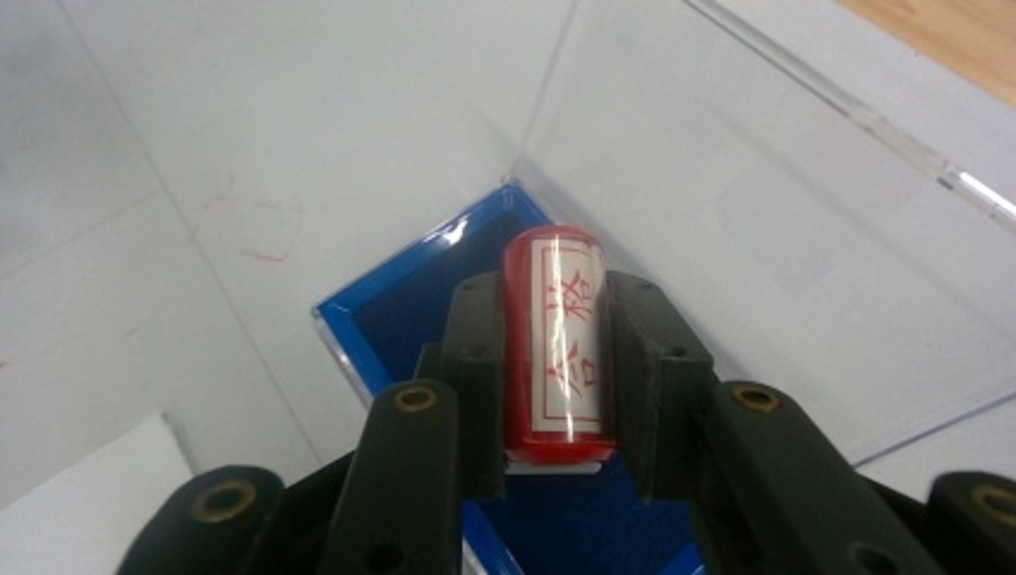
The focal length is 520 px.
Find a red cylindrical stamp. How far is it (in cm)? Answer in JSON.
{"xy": [559, 434], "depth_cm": 8.5}
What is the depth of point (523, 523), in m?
0.143
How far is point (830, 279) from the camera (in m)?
0.186
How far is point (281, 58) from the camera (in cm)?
24.6
